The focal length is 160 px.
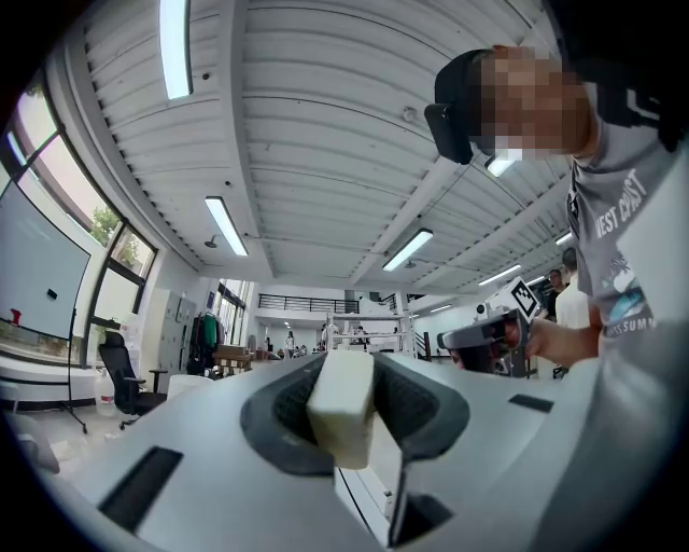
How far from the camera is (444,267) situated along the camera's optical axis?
3.506 meters

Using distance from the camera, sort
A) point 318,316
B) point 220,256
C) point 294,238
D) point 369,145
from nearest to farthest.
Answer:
1. point 369,145
2. point 294,238
3. point 220,256
4. point 318,316

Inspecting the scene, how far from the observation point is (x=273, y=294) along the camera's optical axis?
17.010ft

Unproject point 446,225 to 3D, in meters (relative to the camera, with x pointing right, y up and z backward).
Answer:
(1.559, 0.795, -2.314)

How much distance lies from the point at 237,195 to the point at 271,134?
933 mm

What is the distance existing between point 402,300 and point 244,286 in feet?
18.047

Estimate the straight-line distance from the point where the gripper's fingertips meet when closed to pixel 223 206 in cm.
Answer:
199.1

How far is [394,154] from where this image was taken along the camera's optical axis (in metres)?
1.347

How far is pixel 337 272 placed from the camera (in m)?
3.840

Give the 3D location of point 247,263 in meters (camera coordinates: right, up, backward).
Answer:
(-2.243, 0.269, -3.272)

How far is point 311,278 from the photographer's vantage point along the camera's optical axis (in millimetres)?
3927

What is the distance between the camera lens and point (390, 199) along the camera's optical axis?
1891mm

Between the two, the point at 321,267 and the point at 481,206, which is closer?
the point at 481,206

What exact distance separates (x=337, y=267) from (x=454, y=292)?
387.0 cm

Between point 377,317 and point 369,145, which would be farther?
point 377,317

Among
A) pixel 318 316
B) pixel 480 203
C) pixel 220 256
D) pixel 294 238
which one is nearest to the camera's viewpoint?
pixel 480 203

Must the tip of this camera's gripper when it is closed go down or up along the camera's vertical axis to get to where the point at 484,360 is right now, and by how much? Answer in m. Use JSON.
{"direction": "down", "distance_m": 0.078}

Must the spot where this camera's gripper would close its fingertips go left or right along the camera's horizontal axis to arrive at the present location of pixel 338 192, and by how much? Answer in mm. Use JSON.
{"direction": "left", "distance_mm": 122}

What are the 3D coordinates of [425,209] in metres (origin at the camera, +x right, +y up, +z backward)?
(1.059, 0.905, -2.022)

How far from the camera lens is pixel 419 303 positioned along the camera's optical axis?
5.326 metres

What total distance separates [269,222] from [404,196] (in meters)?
1.889

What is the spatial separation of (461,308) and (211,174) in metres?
7.010

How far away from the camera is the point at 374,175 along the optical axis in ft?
5.183

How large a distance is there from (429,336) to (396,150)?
6282 mm

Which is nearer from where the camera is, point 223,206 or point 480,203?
point 223,206

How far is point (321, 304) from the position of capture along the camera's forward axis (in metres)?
5.440

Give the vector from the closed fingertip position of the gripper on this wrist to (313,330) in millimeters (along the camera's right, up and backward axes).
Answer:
(-1305, -2009, -5778)
